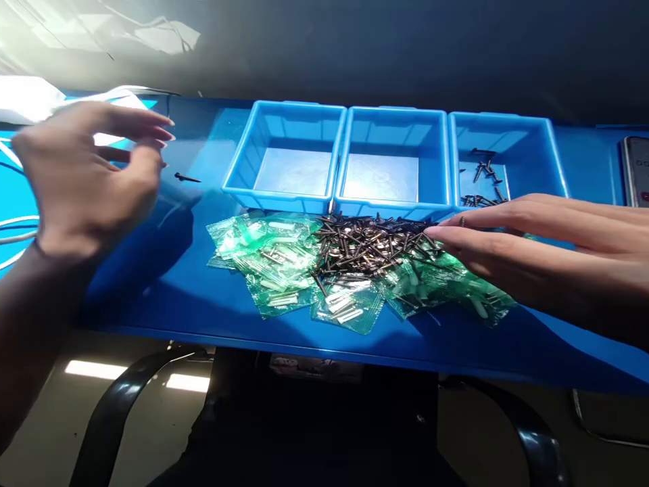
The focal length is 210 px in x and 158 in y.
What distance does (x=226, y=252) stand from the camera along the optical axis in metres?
0.201

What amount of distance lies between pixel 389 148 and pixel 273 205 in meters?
0.175

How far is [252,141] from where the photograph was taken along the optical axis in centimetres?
21.0

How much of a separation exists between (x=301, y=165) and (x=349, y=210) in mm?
92

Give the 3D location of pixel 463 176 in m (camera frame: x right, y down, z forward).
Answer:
(0.157, -0.101, 0.244)

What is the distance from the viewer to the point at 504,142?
0.797 ft

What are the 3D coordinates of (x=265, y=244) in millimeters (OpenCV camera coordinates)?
(-56, 1, 201)

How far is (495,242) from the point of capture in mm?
110

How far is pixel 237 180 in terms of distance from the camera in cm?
19.6

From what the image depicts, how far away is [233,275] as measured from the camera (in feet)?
0.678

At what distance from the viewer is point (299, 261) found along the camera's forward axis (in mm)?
201

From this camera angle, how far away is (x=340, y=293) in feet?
0.646

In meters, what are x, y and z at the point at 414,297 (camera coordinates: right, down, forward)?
(0.081, 0.065, 0.196)

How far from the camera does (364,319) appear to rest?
0.192 m
